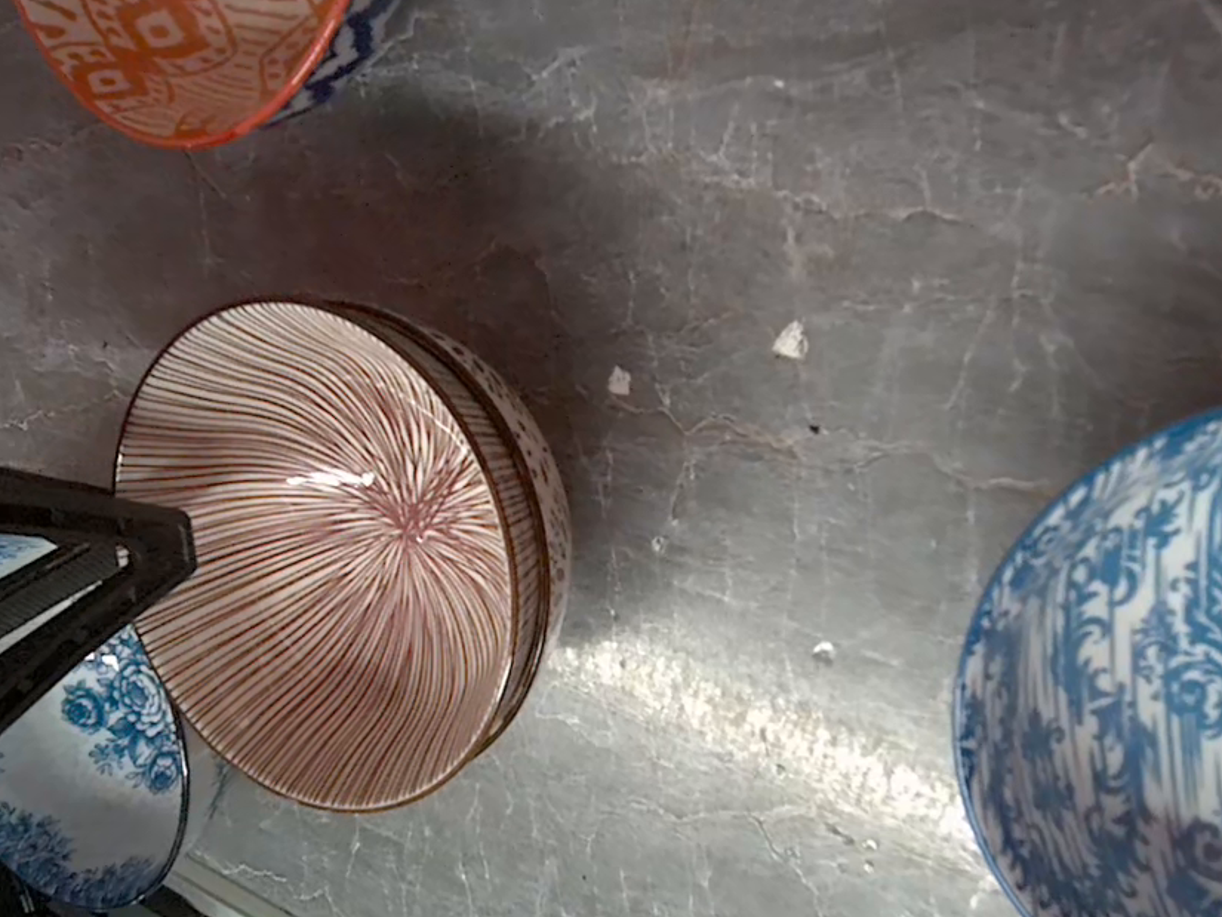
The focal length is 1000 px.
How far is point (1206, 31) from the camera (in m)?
0.20
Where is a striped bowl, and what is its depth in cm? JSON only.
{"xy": [350, 639], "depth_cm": 27.6}
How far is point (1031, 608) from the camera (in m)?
0.21
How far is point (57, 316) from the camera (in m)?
0.34
